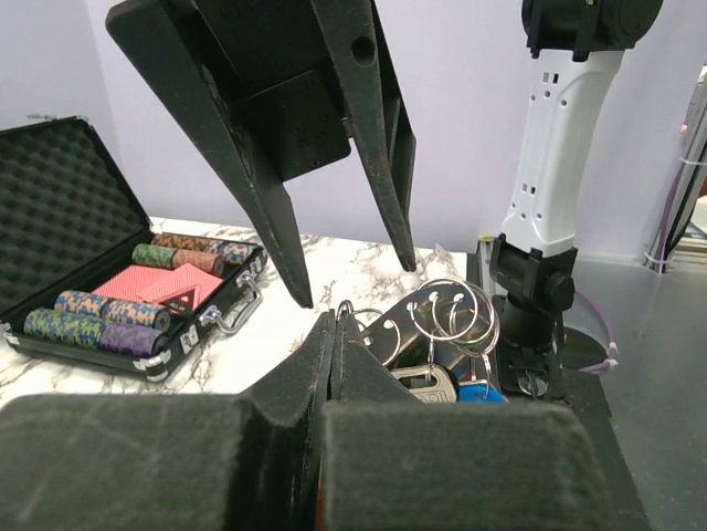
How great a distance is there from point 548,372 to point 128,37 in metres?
0.505

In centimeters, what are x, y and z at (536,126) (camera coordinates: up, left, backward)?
(13.6, -17.0, -40.7)

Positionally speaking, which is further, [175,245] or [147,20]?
[175,245]

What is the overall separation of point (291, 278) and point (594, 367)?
18.66 inches

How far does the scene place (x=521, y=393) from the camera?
475 millimetres

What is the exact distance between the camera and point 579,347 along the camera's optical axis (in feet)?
1.808

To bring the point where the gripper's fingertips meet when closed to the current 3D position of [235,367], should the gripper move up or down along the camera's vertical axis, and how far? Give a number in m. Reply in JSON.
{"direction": "down", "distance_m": 0.095}

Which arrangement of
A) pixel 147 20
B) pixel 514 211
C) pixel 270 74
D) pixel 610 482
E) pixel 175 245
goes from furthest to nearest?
1. pixel 175 245
2. pixel 514 211
3. pixel 610 482
4. pixel 270 74
5. pixel 147 20

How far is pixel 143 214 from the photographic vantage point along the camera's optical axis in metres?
0.737

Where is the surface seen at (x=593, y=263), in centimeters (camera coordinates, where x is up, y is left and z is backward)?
(1.2, -41.1, -74.4)

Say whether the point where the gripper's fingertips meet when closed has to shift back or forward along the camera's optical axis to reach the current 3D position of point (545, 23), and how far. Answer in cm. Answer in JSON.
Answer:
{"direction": "forward", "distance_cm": 21.6}

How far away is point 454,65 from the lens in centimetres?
68.4

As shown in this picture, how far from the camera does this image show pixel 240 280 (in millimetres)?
616

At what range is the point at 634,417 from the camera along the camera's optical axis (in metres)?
0.448

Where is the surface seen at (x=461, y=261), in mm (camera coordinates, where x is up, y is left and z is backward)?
(16, -182, -753)

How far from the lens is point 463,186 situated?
77.9cm

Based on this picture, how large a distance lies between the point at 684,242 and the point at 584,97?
603 mm

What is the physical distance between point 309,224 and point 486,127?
0.371 meters

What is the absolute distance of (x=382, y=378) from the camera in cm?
9.1

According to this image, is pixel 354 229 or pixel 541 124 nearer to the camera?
pixel 541 124

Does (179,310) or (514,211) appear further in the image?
(179,310)

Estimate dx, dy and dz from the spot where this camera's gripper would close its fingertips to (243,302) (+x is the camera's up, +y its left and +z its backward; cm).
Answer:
(-2.7, 15.5, -46.9)

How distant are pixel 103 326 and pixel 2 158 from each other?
27.1 cm

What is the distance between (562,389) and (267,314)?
37.9cm

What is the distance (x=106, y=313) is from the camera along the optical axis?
1.722 ft

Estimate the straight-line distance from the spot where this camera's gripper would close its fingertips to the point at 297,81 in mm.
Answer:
98

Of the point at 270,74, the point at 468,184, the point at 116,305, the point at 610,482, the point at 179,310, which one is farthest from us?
the point at 468,184
